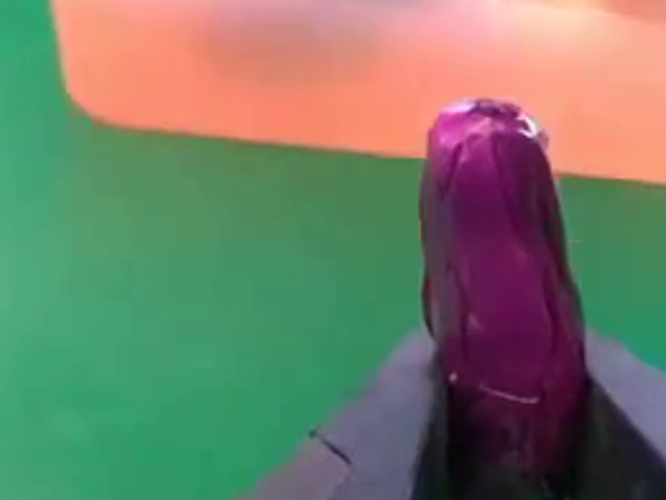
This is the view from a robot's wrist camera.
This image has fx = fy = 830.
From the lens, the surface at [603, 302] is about 0.257 m away.
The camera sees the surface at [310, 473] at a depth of 0.069 m.
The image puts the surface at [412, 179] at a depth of 0.278 m.
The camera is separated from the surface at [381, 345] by 0.226 m.
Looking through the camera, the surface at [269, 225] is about 0.248 m away.
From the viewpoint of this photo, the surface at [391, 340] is 0.228 m away.
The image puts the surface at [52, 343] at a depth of 0.203 m.
